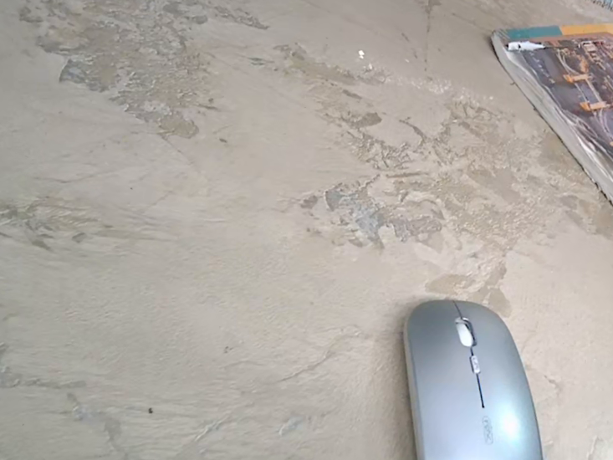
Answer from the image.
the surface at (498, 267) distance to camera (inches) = 11.8
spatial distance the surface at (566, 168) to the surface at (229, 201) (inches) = 8.5
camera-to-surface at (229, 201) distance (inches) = 12.1
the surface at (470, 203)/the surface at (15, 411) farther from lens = surface at (470, 203)
